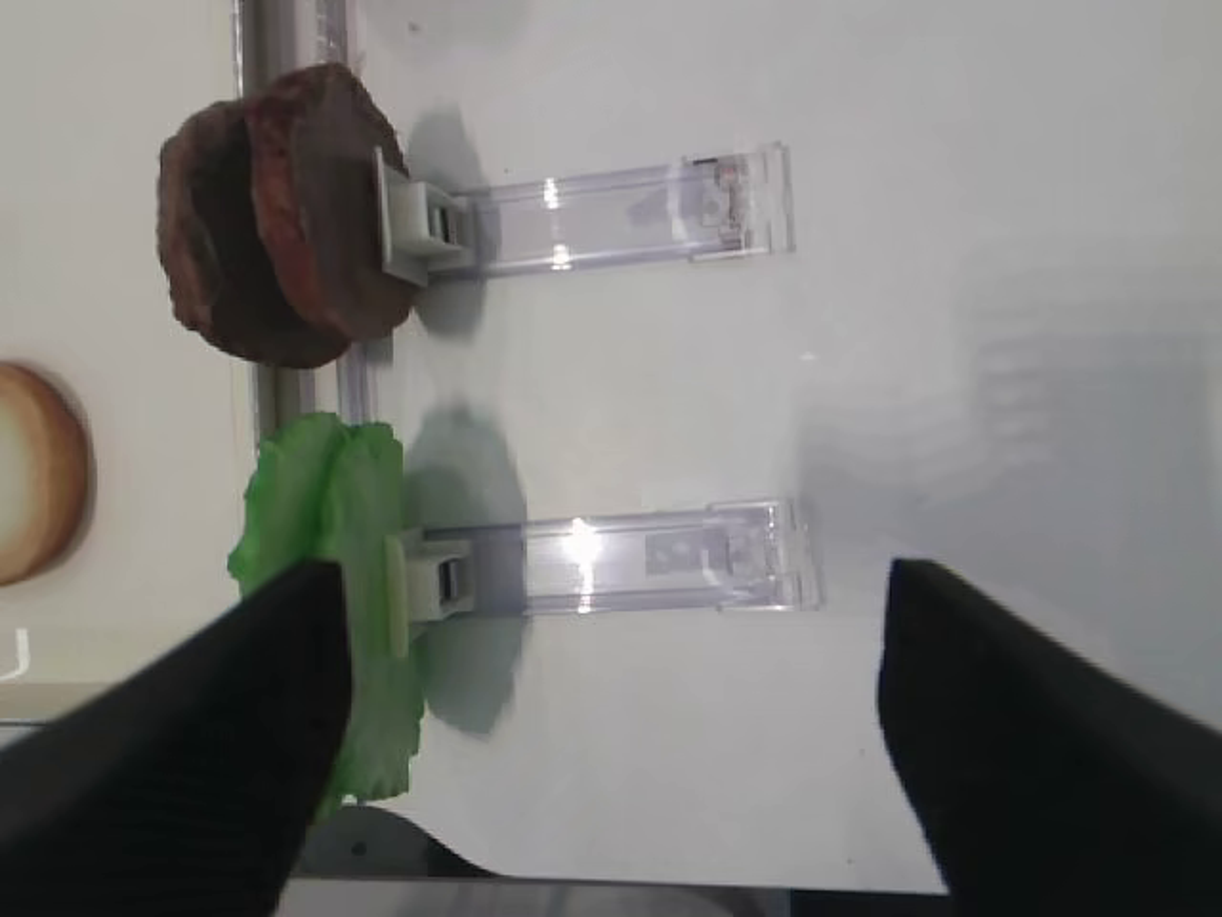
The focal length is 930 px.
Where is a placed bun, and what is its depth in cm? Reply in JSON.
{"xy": [44, 453], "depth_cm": 37.4}
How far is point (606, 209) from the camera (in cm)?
34.6
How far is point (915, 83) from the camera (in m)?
0.322
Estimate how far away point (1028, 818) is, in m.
0.084
